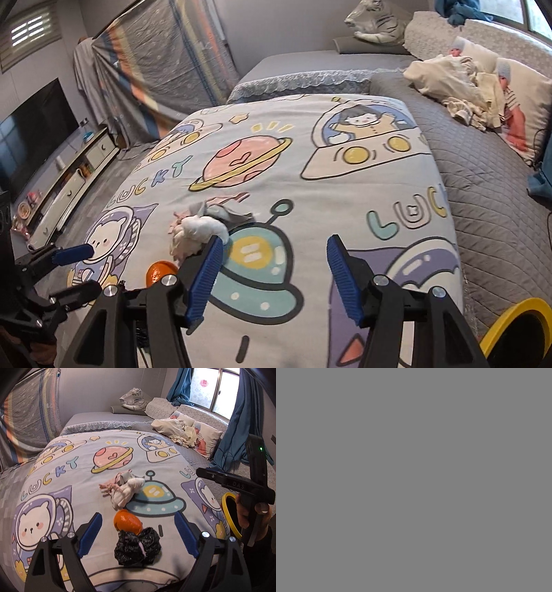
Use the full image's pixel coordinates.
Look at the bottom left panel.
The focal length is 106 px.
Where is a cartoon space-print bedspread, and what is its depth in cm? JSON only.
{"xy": [83, 464], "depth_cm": 32.1}
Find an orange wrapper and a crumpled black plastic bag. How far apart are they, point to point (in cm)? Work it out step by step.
Orange wrapper: pixel (127, 522), depth ≈ 18.8 cm
Crumpled black plastic bag: pixel (138, 547), depth ≈ 13.7 cm
Gap in the image plane ≈ 2.9 cm
Depth gap = 18.8 - 13.7 = 5.1 cm
Distance = √(gap in the image plane² + depth gap²) = √(2.9² + 5.1²) = 5.9 cm
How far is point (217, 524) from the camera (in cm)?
24.2
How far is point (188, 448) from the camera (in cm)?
97.2
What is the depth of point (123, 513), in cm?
20.4
